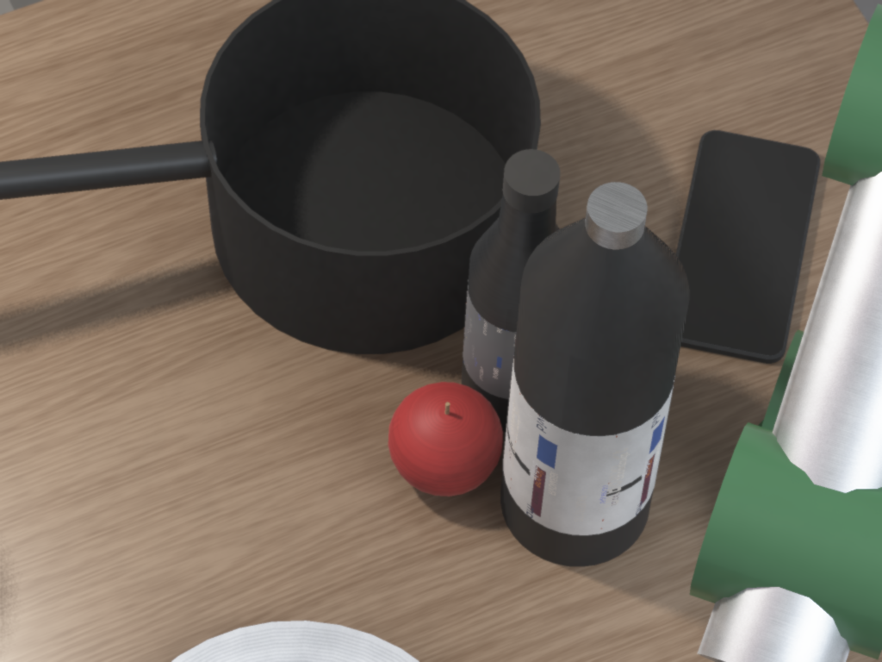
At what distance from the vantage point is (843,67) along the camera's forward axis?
1966mm

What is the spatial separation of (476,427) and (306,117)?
0.277m

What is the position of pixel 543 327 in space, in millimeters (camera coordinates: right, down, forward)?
(53, -2, 1582)

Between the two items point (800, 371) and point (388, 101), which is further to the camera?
point (388, 101)

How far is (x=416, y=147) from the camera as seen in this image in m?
1.919

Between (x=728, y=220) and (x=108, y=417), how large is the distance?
1.313 ft

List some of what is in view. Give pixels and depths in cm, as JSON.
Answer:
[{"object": "phone", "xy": [745, 243], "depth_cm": 188.5}]

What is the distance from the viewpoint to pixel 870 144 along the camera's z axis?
143.7cm

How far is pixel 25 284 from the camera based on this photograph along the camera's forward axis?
1864 mm

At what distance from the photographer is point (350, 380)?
1.836 meters

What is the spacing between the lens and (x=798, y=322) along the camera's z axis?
73.47 inches

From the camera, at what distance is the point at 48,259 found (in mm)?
1873

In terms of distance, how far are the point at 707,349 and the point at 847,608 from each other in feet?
1.415

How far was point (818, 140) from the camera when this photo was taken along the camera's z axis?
1.936m

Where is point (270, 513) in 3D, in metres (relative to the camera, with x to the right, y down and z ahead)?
(-0.100, 0.106, 1.788)

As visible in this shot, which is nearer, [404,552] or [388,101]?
[404,552]

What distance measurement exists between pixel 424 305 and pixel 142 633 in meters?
0.253

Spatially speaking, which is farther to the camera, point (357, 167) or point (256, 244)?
point (357, 167)
